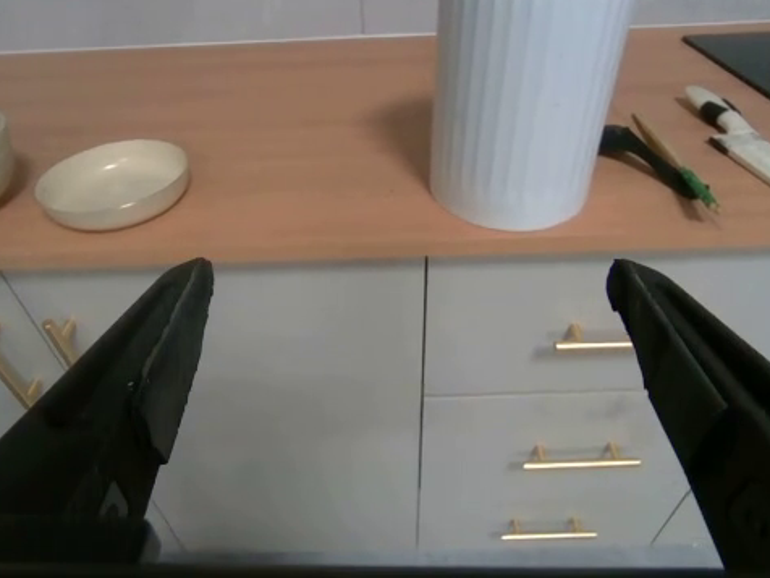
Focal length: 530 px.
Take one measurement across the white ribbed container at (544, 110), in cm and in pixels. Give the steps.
Physical span ≈ 12.8 cm
Opposite edges: (435, 105), (605, 114)
Apparent span = √((605 − 435)² + (114 − 105)²) = 170 px
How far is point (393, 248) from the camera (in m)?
0.431
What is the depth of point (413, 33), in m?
0.854
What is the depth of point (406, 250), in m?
0.432
